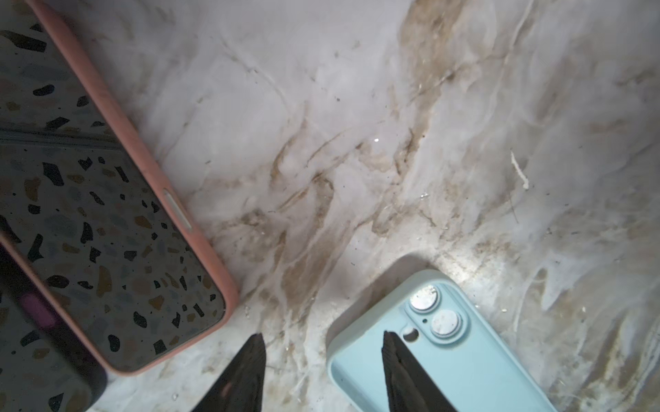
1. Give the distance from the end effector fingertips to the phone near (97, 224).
approximately 0.111 m
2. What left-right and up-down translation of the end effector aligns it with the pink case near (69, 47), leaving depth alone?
left 0.100 m, then up 0.102 m
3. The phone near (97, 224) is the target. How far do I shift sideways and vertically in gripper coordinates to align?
left 0.100 m, then up 0.039 m
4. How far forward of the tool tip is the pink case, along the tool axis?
approximately 0.051 m
